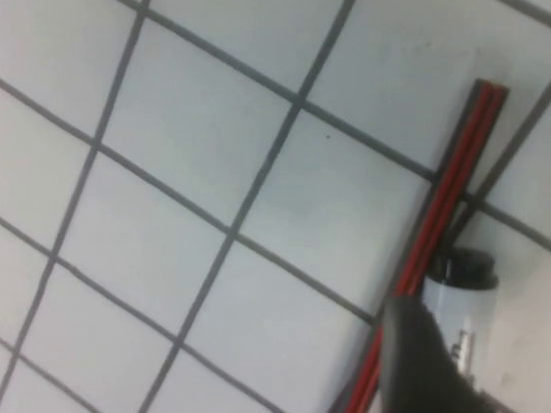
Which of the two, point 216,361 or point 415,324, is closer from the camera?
point 415,324

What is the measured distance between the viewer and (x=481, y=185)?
150 millimetres

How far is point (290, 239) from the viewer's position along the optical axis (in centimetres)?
17.0

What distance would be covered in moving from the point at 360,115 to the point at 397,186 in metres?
0.021

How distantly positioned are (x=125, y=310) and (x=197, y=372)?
0.031 metres

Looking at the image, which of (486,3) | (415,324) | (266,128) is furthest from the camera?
(266,128)

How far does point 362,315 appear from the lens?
0.549 ft

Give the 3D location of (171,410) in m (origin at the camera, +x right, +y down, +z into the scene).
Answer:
(-0.034, 0.068, 0.198)

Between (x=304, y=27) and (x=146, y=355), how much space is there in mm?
115

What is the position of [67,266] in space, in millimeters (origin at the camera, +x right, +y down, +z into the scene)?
(-70, 20, 201)

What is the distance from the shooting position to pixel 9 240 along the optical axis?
0.208 m

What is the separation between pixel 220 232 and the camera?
17.8cm

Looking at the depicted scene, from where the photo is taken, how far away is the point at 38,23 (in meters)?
0.184

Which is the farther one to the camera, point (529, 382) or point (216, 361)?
point (216, 361)

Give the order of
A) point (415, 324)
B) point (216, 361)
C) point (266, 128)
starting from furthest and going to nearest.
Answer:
point (216, 361) > point (266, 128) > point (415, 324)

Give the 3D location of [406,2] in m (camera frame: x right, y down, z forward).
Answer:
(0.031, -0.048, 0.146)

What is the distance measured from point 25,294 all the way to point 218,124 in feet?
0.322

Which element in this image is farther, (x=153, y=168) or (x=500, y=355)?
(x=153, y=168)

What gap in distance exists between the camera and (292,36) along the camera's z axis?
15.7 centimetres

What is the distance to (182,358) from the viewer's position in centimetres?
19.2

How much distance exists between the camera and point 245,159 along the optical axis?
17.0 centimetres

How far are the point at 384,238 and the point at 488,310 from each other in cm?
3.1

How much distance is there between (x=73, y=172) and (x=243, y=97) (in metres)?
0.065
